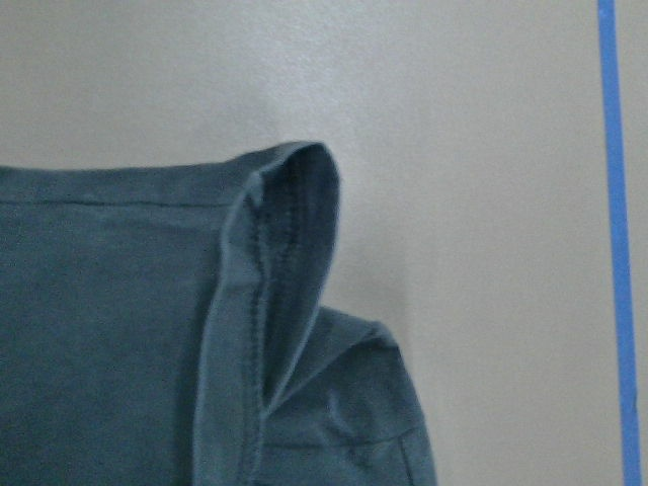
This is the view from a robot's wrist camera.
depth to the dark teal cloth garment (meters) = 0.148
